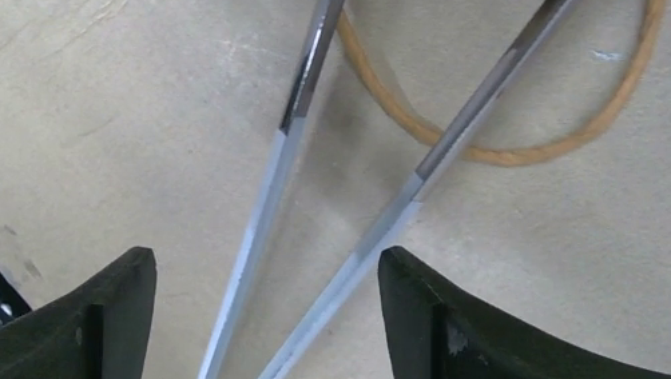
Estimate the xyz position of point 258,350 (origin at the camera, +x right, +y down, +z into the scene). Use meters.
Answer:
(-0.030, 0.062, 0.221)

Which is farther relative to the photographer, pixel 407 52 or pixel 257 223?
pixel 257 223

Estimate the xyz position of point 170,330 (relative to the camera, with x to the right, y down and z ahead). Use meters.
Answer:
(-0.068, 0.058, 0.231)

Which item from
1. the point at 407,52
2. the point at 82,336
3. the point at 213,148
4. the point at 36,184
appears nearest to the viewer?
the point at 82,336

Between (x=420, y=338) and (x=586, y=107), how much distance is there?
89mm

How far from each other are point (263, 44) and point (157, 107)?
0.048 m

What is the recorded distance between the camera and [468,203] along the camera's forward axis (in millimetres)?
182

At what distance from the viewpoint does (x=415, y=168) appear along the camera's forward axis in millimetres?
184

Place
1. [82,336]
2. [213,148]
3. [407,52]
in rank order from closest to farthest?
[82,336]
[407,52]
[213,148]

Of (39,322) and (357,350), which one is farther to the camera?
(357,350)

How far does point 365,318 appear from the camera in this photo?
20.3cm

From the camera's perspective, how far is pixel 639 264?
0.173 meters

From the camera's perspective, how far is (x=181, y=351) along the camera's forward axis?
9.15 inches

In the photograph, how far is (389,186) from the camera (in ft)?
0.615

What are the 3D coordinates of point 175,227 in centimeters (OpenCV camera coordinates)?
(-6.1, 1.5, 21.6)

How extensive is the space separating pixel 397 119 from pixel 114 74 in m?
0.104

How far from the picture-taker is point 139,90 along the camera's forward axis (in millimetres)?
203

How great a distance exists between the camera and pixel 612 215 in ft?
0.562

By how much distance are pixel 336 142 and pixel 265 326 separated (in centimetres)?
7.8

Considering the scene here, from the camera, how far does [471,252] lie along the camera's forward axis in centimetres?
18.6

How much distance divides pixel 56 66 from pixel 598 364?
204 mm

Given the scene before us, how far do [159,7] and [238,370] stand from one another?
0.140m

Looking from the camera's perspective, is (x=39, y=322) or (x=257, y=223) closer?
(x=39, y=322)
